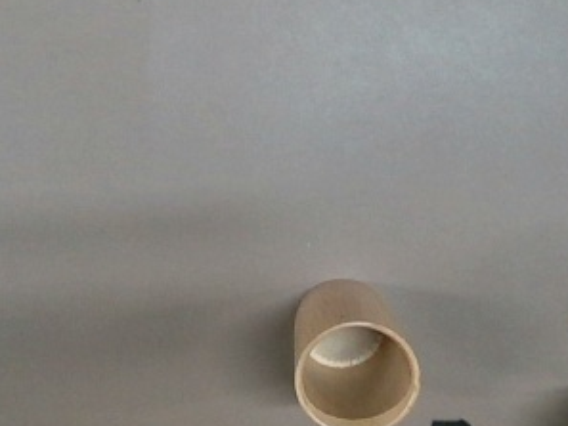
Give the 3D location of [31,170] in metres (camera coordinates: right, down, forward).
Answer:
(-0.209, -0.035, 0.606)

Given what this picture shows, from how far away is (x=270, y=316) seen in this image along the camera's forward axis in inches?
24.56

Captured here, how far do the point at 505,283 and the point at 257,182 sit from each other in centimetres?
22.1

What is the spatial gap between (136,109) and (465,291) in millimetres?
309

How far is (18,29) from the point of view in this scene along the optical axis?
1.929ft

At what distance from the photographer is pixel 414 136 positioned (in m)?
0.602

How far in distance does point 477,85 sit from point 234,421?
345 mm

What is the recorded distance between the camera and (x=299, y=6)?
1.921 ft

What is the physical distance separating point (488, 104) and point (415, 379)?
235mm

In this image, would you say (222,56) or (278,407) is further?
(278,407)

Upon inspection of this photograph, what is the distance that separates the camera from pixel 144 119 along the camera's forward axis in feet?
1.967

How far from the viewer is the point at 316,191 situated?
609mm

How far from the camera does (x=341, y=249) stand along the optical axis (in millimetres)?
616

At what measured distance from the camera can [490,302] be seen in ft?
2.041

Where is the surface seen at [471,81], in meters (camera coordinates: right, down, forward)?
(0.151, -0.107, 0.595)

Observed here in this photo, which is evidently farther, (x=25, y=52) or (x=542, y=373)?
(x=542, y=373)

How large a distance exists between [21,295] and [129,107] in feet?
0.598

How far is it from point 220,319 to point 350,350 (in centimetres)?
11.0

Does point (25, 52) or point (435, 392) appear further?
point (435, 392)

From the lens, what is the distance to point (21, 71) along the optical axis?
1.946ft

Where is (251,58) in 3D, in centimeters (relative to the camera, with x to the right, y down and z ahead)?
(-2.7, -12.6, 59.2)
